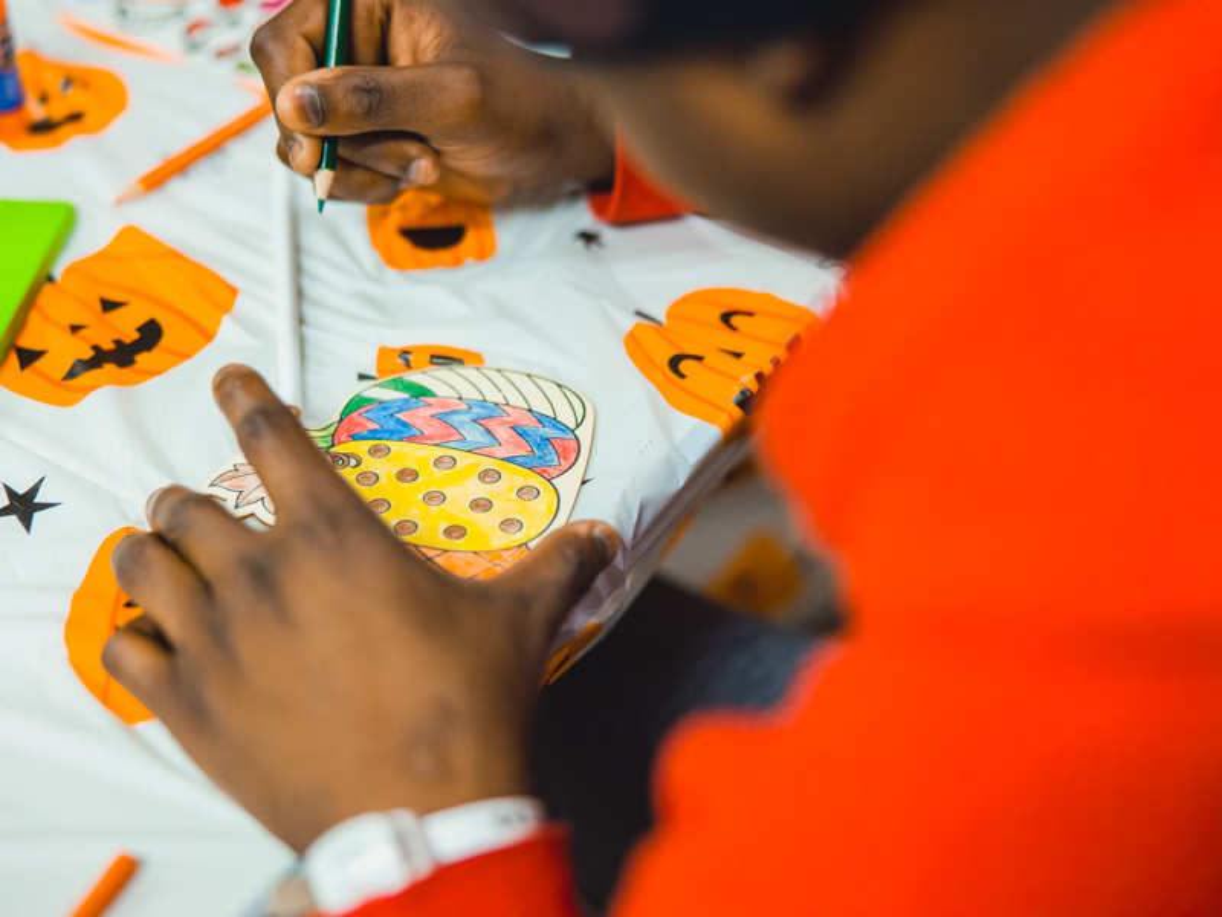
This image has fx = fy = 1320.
- Would you mind estimating how wide the orange pencil located at x=196, y=153 is?
- 0.007 meters
- Identify the one closer to the camera: the orange pencil located at x=196, y=153 or the pumpkin drawing located at x=451, y=462.
- the pumpkin drawing
- Estimate the actual length of the pumpkin drawing located at x=451, y=462.
- 0.138 meters
